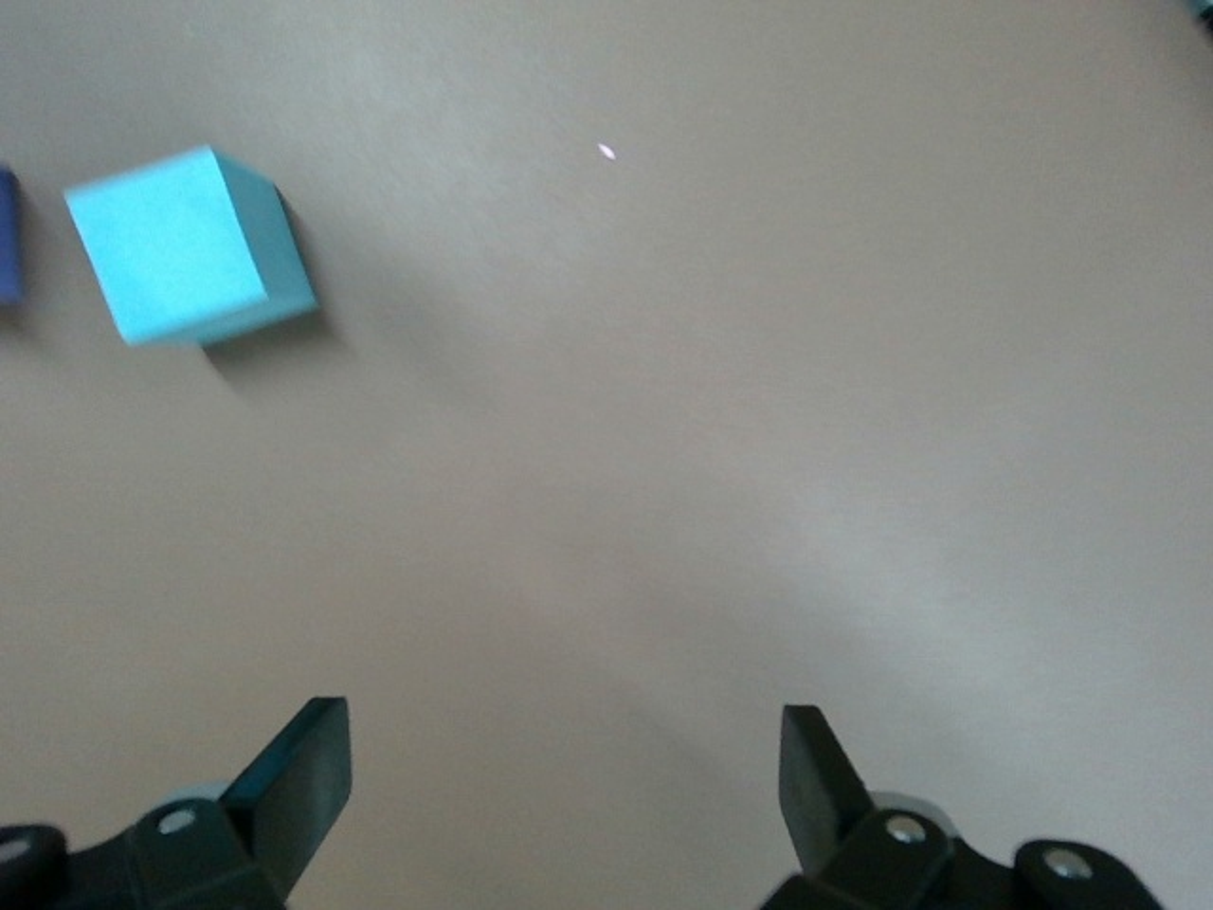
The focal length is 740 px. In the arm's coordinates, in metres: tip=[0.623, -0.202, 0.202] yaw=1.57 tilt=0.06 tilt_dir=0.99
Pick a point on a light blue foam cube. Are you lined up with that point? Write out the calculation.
Light blue foam cube: pixel (186, 237)
Going straight down, the gripper lands at: (572, 538)
Offset right in the image ≈ -0.148 m
Offset up in the image ≈ 0.138 m
Image right, in the arm's axes = (cos(yaw), sin(yaw)) = (cos(1.57), sin(1.57)) = (0.001, 1.000)
Image up, in the arm's axes = (-sin(yaw), cos(yaw)) = (-1.000, 0.001)
Move = offset right · image right + offset up · image up = -0.148 · (0.001, 1.000) + 0.138 · (-1.000, 0.001) = (-0.138, -0.148) m
Target = tip + move = (0.623, -0.202) + (-0.138, -0.148) = (0.485, -0.350) m
Length of the move = √((-0.138)² + (-0.148)²) = 0.202 m
Lined up (within 0.02 m)? 0.202 ≥ 0.02, so no
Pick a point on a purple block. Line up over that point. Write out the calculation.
Purple block: pixel (10, 285)
Going straight down, the gripper lands at: (572, 538)
Offset right in the image ≈ -0.256 m
Offset up in the image ≈ 0.127 m
Image right, in the arm's axes = (cos(yaw), sin(yaw)) = (cos(1.57), sin(1.57)) = (0.001, 1.000)
Image up, in the arm's axes = (-sin(yaw), cos(yaw)) = (-1.000, 0.001)
Move = offset right · image right + offset up · image up = -0.256 · (0.001, 1.000) + 0.127 · (-1.000, 0.001) = (-0.127, -0.256) m
Target = tip + move = (0.623, -0.202) + (-0.127, -0.256) = (0.496, -0.458) m
Length of the move = √((-0.127)² + (-0.256)²) = 0.286 m
Already lined up (within 0.02 m)? 0.286 ≥ 0.02, so no
